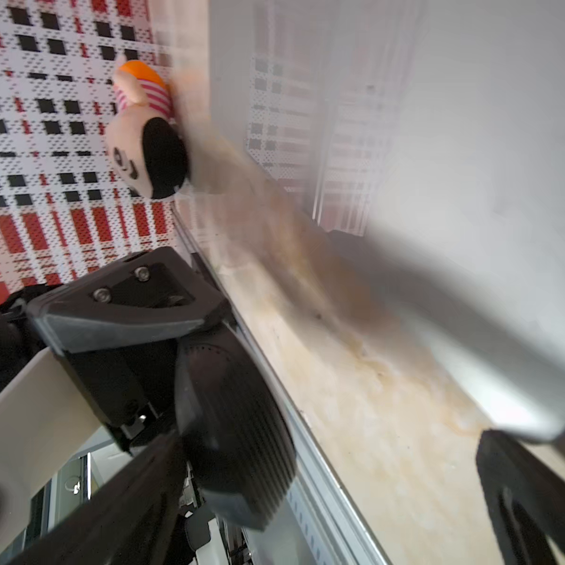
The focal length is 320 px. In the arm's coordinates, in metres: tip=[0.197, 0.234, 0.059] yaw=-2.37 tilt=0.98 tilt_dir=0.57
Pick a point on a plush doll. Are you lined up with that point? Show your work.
Plush doll: at (147, 151)
Going straight down, the gripper lands at: (449, 390)
Error right in the image ≈ -0.429 m
Error up in the image ≈ 0.100 m
Image right, in the arm's axes = (cos(yaw), sin(yaw)) = (cos(-2.37), sin(-2.37)) = (-0.717, -0.697)
Image up, in the arm's axes = (-sin(yaw), cos(yaw)) = (0.697, -0.717)
Move = error right * image right + error up * image up = -0.429 * (-0.717, -0.697) + 0.100 * (0.697, -0.717) = (0.377, 0.227) m
Goal = tip + move = (0.197, 0.234) + (0.377, 0.227) = (0.574, 0.461) m
Distance to move = sqrt(0.377^2 + 0.227^2) = 0.440 m
Lined up (within 0.02 m)? 0.440 >= 0.02, so no
